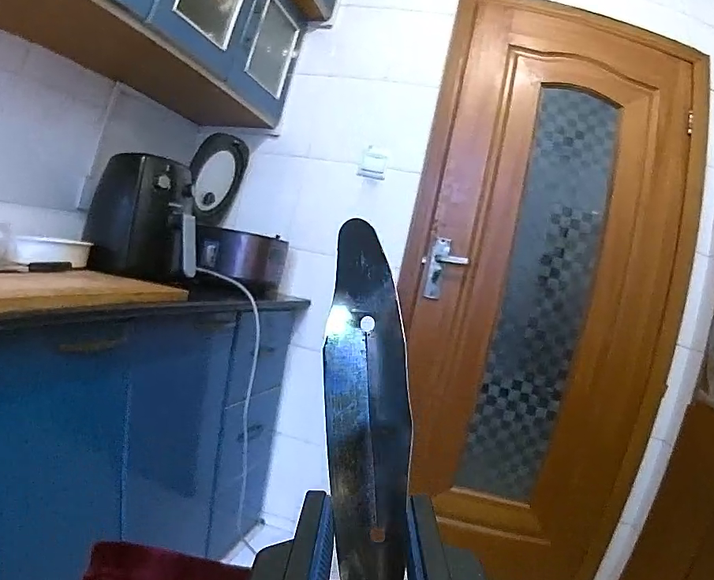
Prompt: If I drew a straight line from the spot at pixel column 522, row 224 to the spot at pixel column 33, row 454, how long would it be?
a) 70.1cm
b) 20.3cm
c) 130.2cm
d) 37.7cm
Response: c)

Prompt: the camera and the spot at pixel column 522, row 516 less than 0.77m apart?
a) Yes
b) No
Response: b)

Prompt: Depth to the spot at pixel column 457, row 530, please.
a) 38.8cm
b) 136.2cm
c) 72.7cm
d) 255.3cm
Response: b)

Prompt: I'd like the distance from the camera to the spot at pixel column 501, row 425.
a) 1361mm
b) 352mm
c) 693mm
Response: a)

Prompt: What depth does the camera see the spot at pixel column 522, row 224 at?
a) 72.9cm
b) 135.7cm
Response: b)

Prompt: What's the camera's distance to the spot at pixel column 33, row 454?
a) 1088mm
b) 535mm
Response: b)

